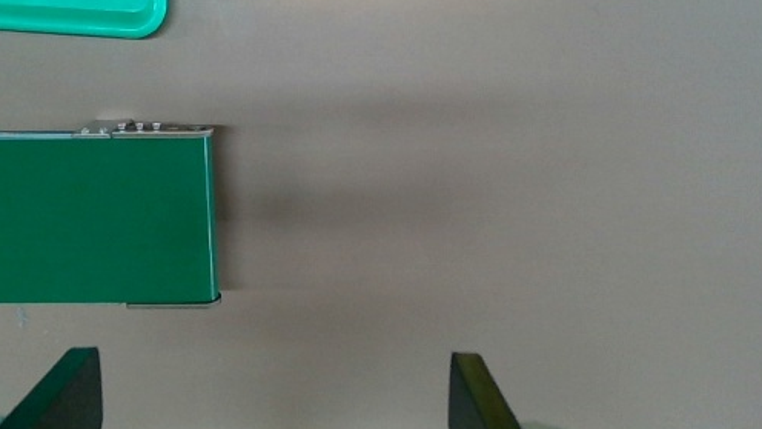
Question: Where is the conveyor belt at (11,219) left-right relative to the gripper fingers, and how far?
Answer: Looks like 9.8 in left.

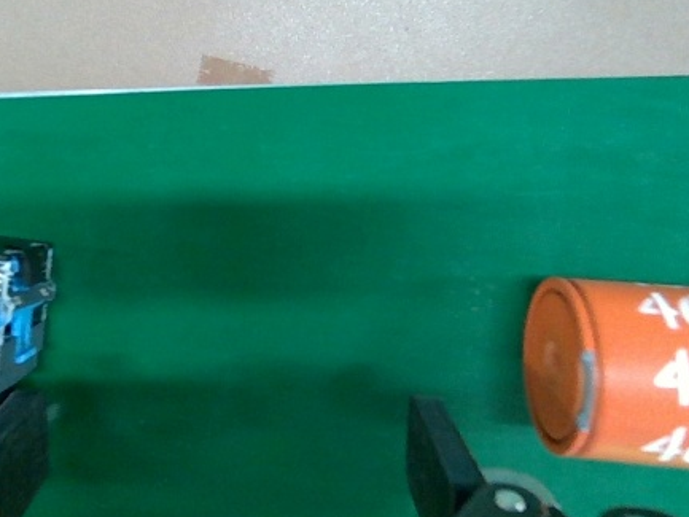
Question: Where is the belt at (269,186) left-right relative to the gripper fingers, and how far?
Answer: Looks like 0.4 in right.

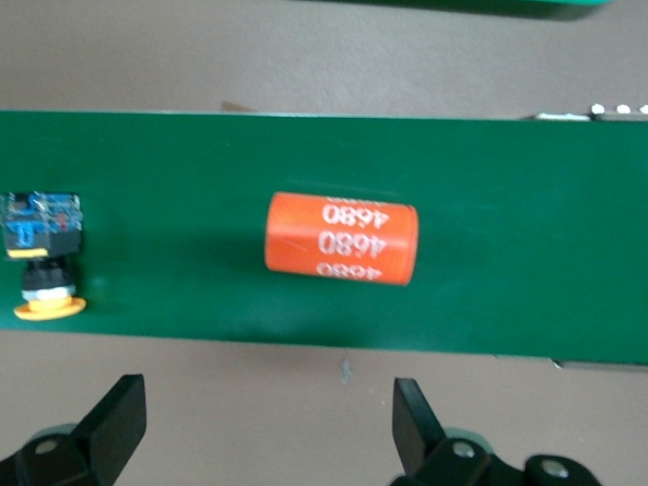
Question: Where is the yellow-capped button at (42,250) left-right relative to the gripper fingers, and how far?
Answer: Looks like 5.9 in left.

